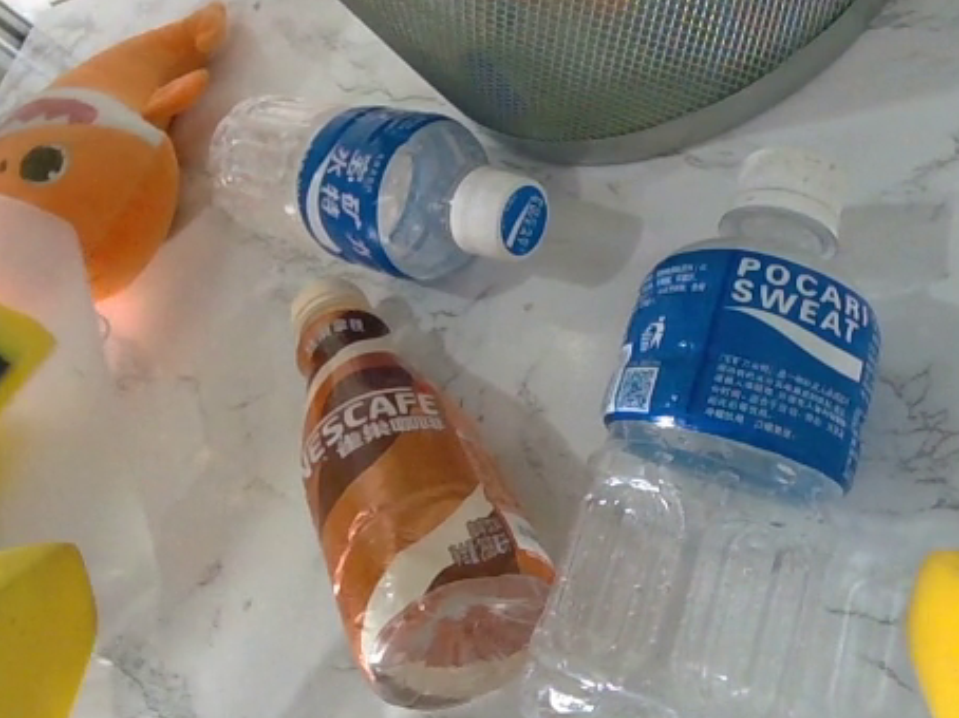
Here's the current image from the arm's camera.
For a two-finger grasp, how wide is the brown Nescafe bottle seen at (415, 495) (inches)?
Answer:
2.1
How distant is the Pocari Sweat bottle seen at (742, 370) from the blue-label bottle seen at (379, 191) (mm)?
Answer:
148
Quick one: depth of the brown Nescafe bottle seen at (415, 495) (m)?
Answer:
0.224
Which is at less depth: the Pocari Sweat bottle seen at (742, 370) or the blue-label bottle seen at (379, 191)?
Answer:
Pocari Sweat bottle
